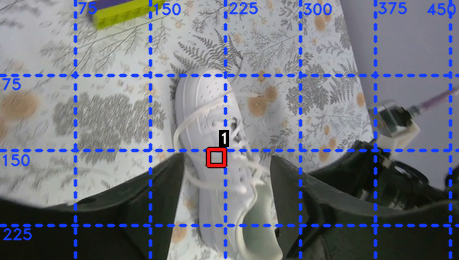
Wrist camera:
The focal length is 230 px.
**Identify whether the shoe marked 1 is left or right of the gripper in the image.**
left

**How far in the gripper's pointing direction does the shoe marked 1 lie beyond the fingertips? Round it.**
9 cm

